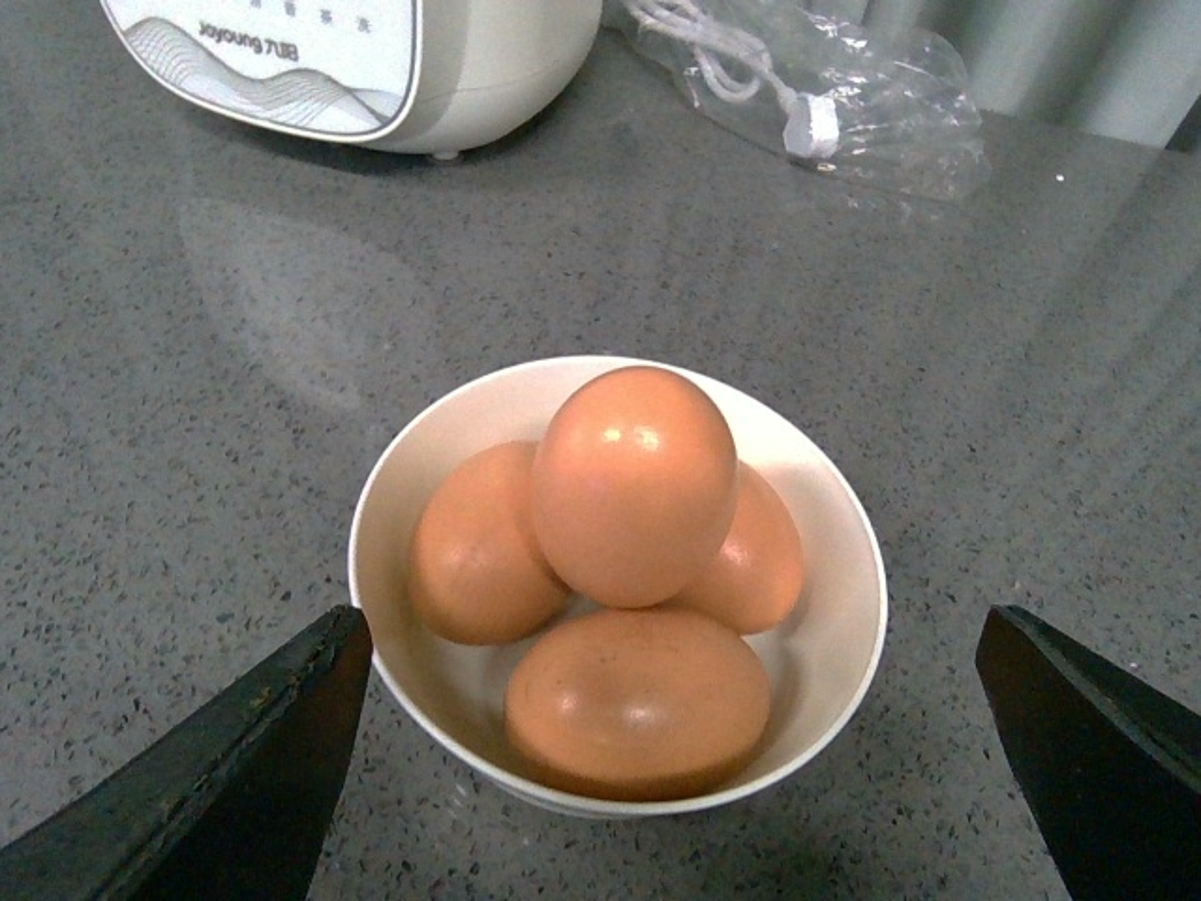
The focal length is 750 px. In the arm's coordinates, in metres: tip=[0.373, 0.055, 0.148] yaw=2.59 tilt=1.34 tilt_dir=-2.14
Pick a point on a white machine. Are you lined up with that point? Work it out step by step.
White machine: pixel (406, 76)
Spot straight below the gripper: (619, 786)
Offset right in the image ≈ -0.085 m
Offset up in the image ≈ 0.251 m
Image right, in the arm's axes = (cos(yaw), sin(yaw)) = (cos(2.59), sin(2.59)) = (-0.852, 0.524)
Image up, in the arm's axes = (-sin(yaw), cos(yaw)) = (-0.524, -0.852)
Move = offset right × image right + offset up × image up = -0.085 × (-0.852, 0.524) + 0.251 × (-0.524, -0.852) = (-0.059, -0.258) m
Goal = tip + move = (0.373, 0.055) + (-0.059, -0.258) = (0.314, -0.203) m
Length of the move = √((-0.059)² + (-0.258)²) = 0.265 m
Lined up (within 0.02 m)? 0.265 ≥ 0.02, so no
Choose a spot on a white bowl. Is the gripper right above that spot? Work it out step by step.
White bowl: pixel (819, 656)
Spot straight below the gripper: (619, 786)
Offset right in the image ≈ 0.047 m
Offset up in the image ≈ 0.035 m
Image right, in the arm's axes = (cos(yaw), sin(yaw)) = (cos(2.59), sin(2.59)) = (-0.852, 0.524)
Image up, in the arm's axes = (-sin(yaw), cos(yaw)) = (-0.524, -0.852)
Move = offset right × image right + offset up × image up = 0.047 × (-0.852, 0.524) + 0.035 × (-0.524, -0.852) = (-0.058, -0.005) m
Goal = tip + move = (0.373, 0.055) + (-0.058, -0.005) = (0.315, 0.050) m
Length of the move = √((-0.058)² + (-0.005)²) = 0.058 m
Lined up (within 0.02 m)? 0.058 ≥ 0.02, so no
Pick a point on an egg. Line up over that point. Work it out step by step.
Egg: pixel (631, 704)
Spot straight below the gripper: (619, 786)
Offset right in the image ≈ 0.002 m
Offset up in the image ≈ 0.013 m
Image right, in the arm's axes = (cos(yaw), sin(yaw)) = (cos(2.59), sin(2.59)) = (-0.852, 0.524)
Image up, in the arm's axes = (-sin(yaw), cos(yaw)) = (-0.524, -0.852)
Move = offset right × image right + offset up × image up = 0.002 × (-0.852, 0.524) + 0.013 × (-0.524, -0.852) = (-0.009, -0.010) m
Goal = tip + move = (0.373, 0.055) + (-0.009, -0.010) = (0.364, 0.045) m
Length of the move = √((-0.009)² + (-0.010)²) = 0.013 m
Lined up before moving (within 0.02 m)? 0.013 < 0.02, so yes
